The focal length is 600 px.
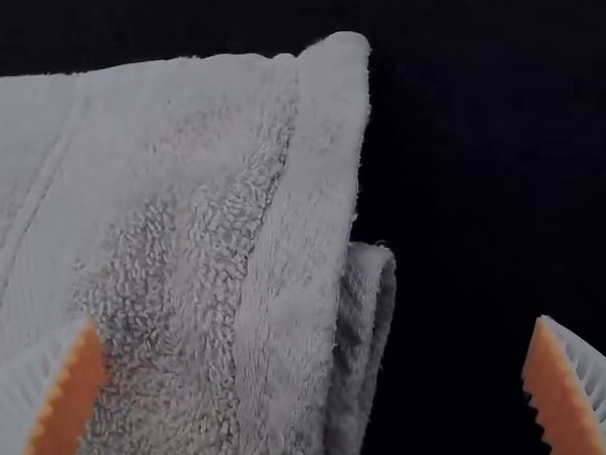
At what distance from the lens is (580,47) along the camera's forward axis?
0.143 meters

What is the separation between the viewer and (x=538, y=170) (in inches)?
5.34

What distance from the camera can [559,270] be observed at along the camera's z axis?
0.418 ft

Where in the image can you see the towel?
(170,284)

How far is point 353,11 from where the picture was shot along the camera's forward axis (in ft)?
0.523

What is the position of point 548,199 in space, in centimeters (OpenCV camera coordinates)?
(6.0, -0.7, 13.3)

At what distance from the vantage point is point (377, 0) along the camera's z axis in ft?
0.523

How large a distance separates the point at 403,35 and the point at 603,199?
2.75 inches

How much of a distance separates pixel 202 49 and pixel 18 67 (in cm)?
7.5

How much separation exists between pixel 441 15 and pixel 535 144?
47mm

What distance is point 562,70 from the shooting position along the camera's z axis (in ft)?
0.466

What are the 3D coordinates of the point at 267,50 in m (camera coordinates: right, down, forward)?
(-0.010, -0.050, 0.161)

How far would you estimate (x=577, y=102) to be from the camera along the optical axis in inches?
5.46

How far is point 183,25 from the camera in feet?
0.558

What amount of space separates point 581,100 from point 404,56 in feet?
0.165
